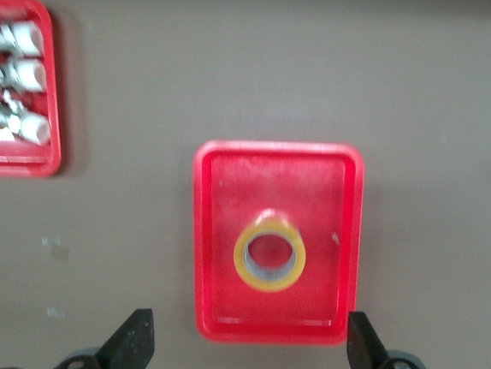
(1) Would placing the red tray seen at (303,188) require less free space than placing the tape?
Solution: No.
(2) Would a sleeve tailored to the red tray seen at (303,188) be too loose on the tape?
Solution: Yes.
